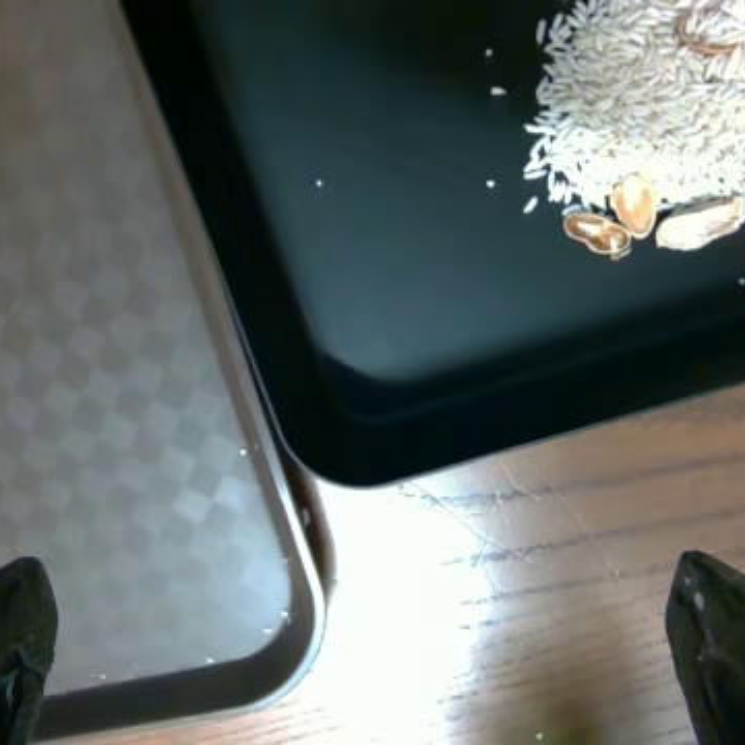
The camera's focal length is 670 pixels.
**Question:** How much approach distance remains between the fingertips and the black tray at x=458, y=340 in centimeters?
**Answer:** 14.3 centimetres

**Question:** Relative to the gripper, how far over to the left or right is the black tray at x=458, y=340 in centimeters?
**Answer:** 3.7 centimetres to the right

